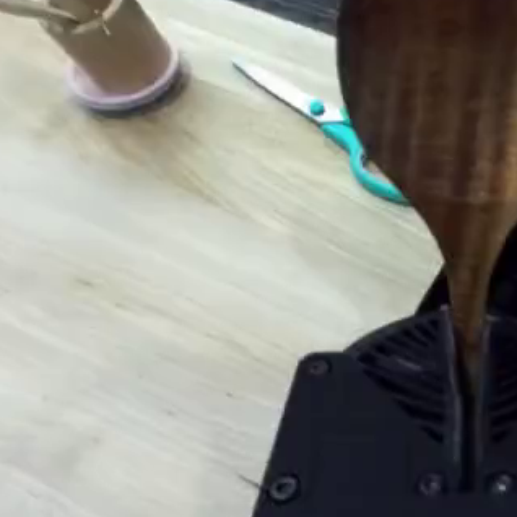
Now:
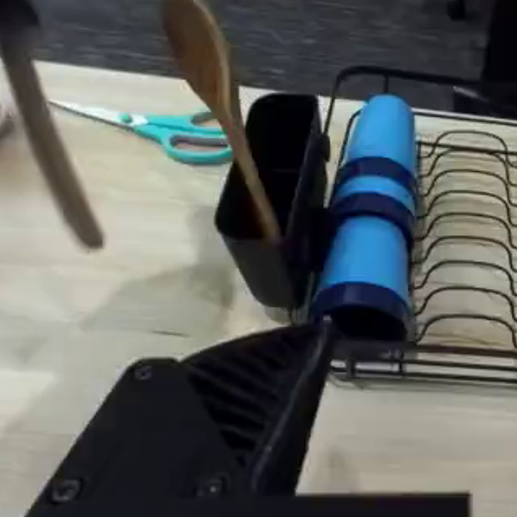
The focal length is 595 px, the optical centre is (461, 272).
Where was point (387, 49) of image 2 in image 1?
out of view
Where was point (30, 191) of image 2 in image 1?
[168, 188]
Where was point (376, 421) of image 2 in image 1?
out of view
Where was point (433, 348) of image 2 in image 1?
out of view
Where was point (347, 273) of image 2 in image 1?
out of view
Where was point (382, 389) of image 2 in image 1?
out of view
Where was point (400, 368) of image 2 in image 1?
out of view
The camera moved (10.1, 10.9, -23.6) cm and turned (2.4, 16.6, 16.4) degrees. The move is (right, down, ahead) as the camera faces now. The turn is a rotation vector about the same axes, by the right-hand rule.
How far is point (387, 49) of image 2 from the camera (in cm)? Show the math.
In image 1: out of view, so can't triangulate
Depth by eye ≈ 224.4 cm
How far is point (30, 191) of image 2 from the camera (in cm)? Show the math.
In image 1: (168, 188)
Lens distortion: small
Without the rotation = (168, 188) rotated by (-2.4, -16.6, -16.4) degrees = (-99, 331)
Disparity in y = 331 − 191 = 140 px
Pixels from centre = 331 − 272 = 59 px
Depth = (focal length × move down − pixels from centre × move ahead) ÷ disparity = (595 × 10.9 − 59 × (-23.6)) ÷ 140 = (6485.5 − (-1392.4)) ÷ 140 = 7877.9 ÷ 140 = 56.3 cm
